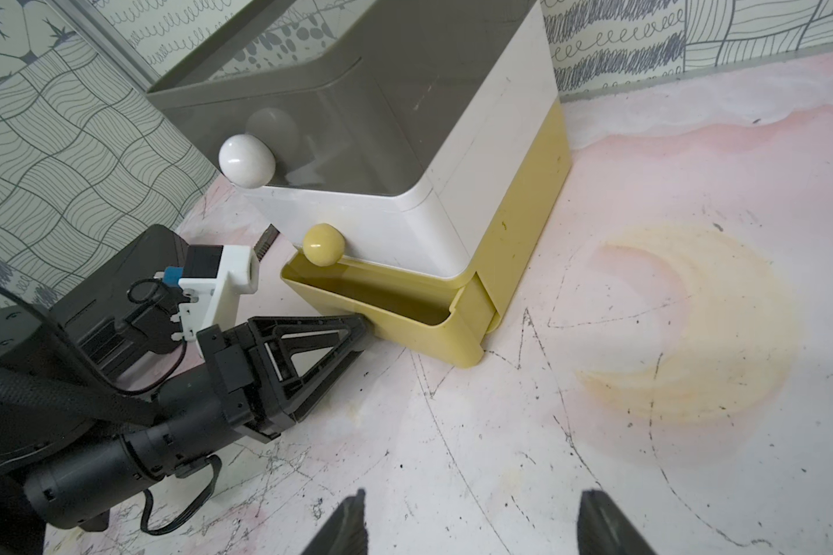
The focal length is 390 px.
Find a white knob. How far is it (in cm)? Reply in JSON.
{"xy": [248, 163], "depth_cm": 22.2}
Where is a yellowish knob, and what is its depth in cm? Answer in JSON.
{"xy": [325, 246], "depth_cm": 27.3}
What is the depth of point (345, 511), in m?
0.086
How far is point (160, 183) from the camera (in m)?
0.698
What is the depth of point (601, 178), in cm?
36.9
